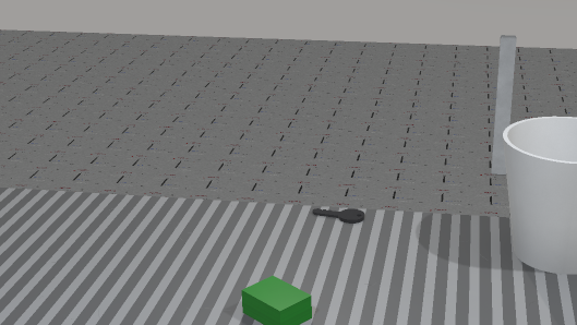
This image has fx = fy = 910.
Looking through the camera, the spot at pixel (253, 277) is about 610 millimeters away.
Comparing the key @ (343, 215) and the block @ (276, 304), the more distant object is the key.
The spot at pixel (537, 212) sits 589 millimeters from the camera.
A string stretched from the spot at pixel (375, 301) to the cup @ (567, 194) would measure 139 millimeters.
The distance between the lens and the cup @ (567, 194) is 572 millimeters.
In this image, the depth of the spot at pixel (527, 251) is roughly 611 millimeters.
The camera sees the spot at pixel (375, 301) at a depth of 577 millimeters.
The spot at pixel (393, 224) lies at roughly 680 millimeters from the camera.
